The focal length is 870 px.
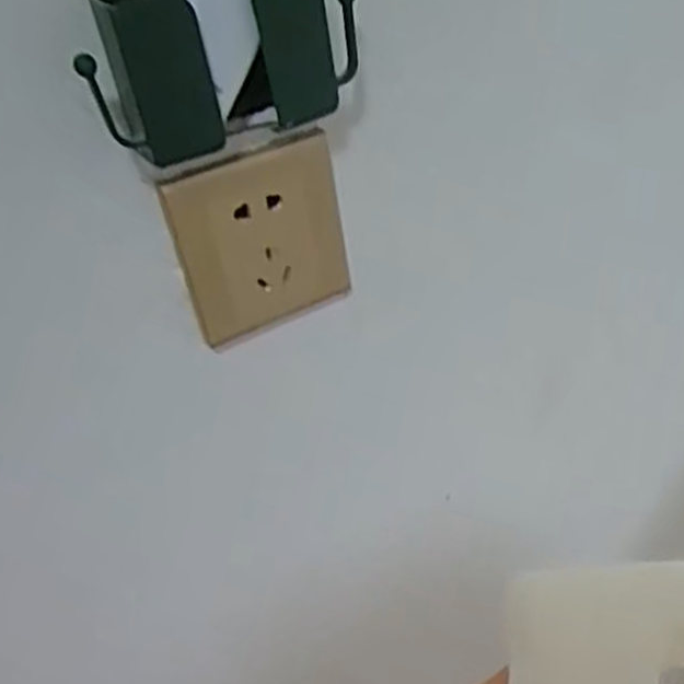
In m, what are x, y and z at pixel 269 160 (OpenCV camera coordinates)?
(-0.033, -0.085, 0.434)

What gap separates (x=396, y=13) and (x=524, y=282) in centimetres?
21.2

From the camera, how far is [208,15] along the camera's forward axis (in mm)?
372

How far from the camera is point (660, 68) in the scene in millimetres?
655

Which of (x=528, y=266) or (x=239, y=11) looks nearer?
(x=239, y=11)

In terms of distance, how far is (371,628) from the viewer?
611mm

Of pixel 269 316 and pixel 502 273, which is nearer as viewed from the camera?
pixel 269 316

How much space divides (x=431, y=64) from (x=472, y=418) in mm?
239

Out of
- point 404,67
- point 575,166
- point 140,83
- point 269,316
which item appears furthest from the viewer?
point 575,166

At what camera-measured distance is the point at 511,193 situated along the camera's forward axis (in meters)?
0.62

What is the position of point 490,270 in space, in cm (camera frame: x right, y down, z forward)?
(11.1, -5.2, 64.5)

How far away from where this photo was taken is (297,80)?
399mm

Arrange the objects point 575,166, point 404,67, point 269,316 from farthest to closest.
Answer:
1. point 575,166
2. point 404,67
3. point 269,316

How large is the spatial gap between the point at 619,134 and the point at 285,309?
1.058ft

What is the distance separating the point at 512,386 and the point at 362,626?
21.0cm

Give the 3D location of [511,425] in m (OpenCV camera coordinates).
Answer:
(0.129, 0.063, 0.646)

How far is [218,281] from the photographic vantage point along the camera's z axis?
0.45 meters

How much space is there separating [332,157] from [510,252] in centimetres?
23.5

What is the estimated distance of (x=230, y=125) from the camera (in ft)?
1.36

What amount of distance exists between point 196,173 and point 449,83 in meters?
0.23

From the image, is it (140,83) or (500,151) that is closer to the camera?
(140,83)

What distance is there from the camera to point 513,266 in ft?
2.12

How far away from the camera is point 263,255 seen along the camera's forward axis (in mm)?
453
